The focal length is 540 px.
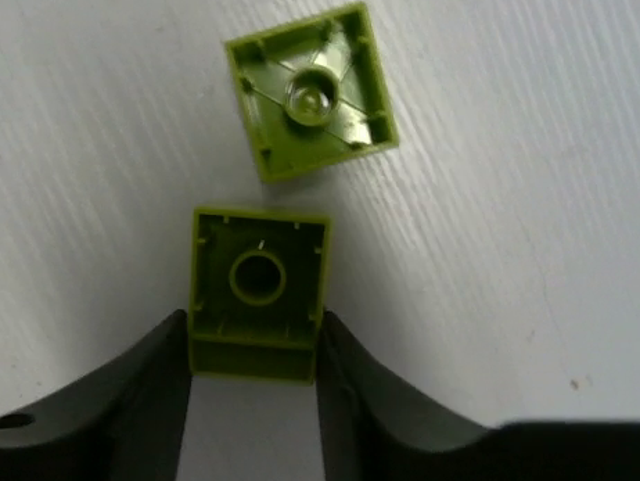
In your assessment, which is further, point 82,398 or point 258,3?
point 258,3

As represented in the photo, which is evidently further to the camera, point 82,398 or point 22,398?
point 22,398

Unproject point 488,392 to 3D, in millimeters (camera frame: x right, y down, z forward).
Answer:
(48, 44, 157)

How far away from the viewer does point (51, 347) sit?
0.149m

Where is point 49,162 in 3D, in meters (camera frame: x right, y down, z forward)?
(-0.073, -0.021, 0.141)

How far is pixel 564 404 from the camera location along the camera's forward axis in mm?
159

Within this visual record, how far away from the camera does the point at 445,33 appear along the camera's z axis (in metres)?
0.141

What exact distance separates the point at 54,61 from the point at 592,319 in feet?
0.528

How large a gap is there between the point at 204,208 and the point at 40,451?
0.085m

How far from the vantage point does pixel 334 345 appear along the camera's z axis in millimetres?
115

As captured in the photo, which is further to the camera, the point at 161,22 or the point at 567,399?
the point at 567,399

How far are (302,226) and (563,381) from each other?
0.291 ft

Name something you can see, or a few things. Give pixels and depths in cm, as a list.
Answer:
- twin brick (312, 90): 12.3 cm
- yellow-green brick (256, 284): 13.7 cm

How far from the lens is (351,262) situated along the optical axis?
14.9cm

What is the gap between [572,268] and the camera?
15.3cm

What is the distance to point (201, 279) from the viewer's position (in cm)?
13.6

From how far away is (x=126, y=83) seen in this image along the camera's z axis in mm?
139
